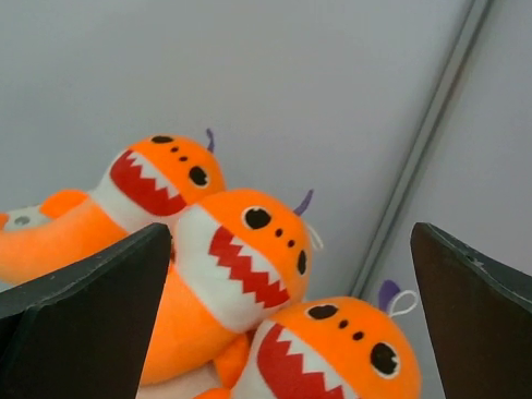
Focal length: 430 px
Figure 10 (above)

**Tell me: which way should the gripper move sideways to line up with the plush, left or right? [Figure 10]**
left

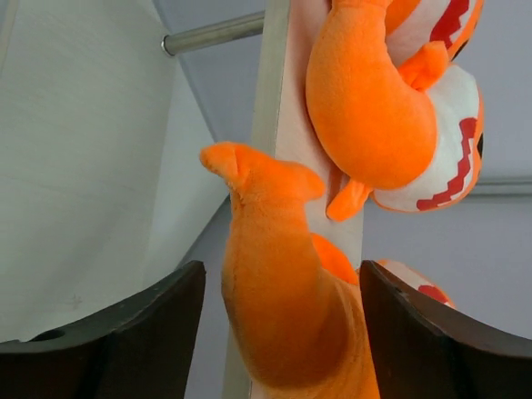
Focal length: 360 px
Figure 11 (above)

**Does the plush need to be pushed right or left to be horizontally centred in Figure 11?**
left

